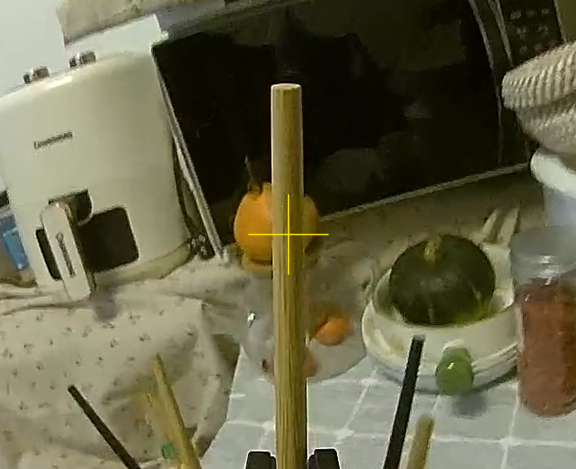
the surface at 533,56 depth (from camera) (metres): 0.56
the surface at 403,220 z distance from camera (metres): 0.64
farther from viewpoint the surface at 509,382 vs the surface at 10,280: surface at 10,280
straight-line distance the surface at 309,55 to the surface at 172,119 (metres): 0.16
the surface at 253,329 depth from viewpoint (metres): 0.57
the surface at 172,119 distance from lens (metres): 0.57
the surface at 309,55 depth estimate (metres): 0.55
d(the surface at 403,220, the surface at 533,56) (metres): 0.25
